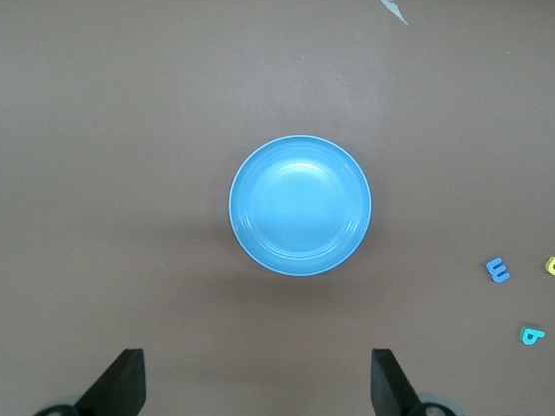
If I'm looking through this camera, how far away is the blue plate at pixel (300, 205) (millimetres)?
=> Around 552 millimeters
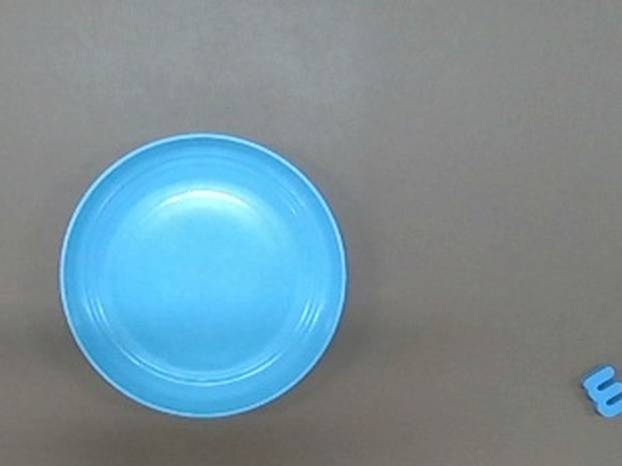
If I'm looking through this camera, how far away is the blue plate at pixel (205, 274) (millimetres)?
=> Around 548 millimeters
